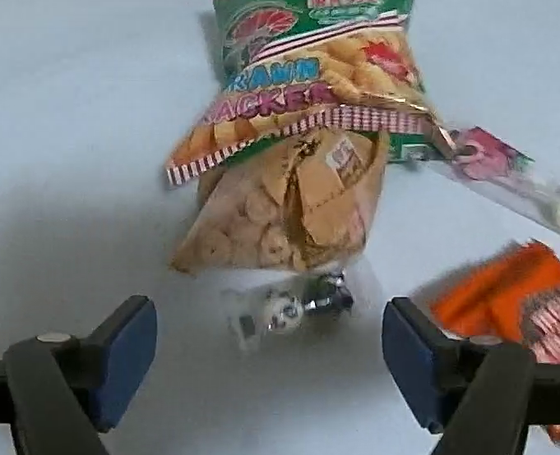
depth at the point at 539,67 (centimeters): 29.4
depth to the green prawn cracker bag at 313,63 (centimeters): 21.5
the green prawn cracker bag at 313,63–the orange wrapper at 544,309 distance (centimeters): 11.6
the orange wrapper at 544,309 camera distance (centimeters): 17.0
